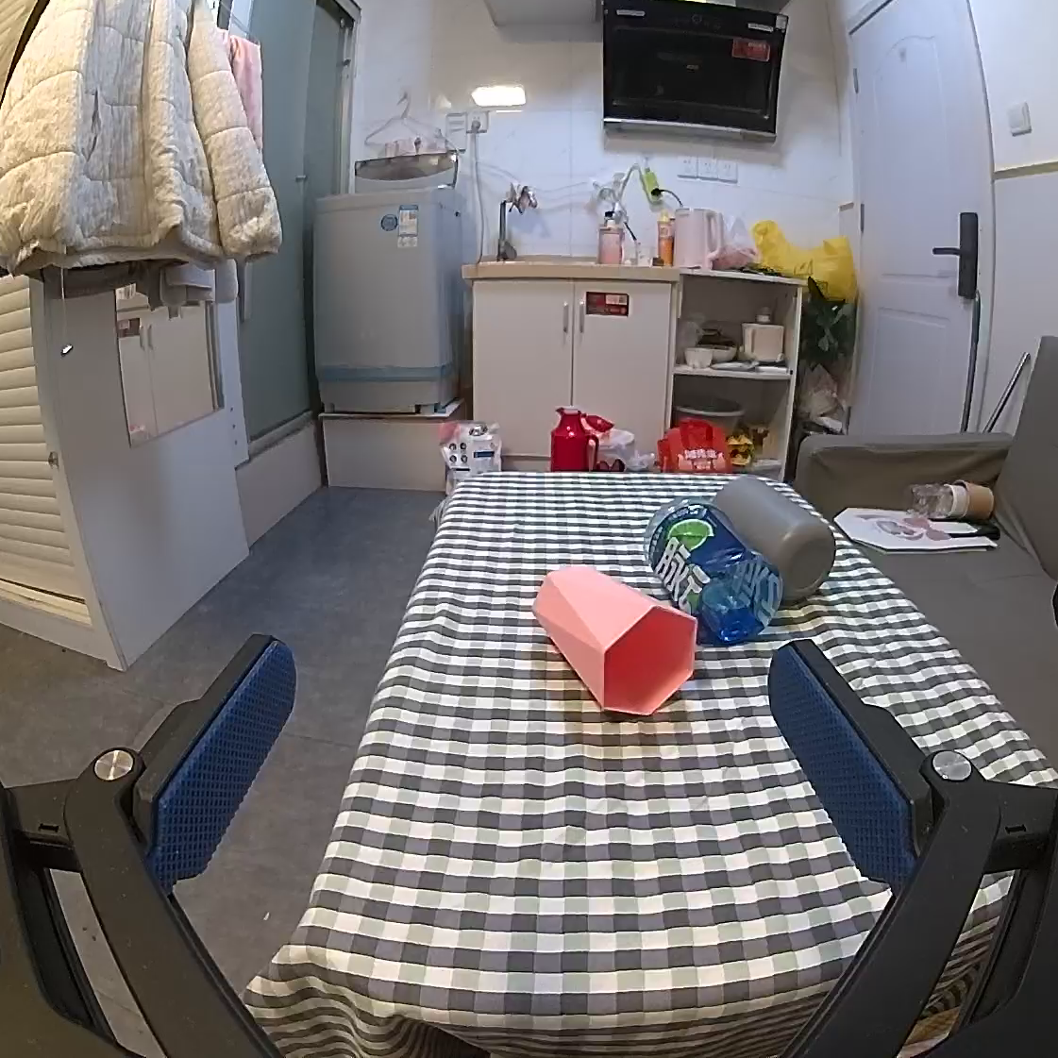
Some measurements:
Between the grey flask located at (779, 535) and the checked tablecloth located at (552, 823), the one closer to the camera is the checked tablecloth.
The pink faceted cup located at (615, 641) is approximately 0.06 m in width.
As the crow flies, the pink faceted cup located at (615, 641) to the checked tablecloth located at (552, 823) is 0.10 m.
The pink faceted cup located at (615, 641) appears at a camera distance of 0.29 m.
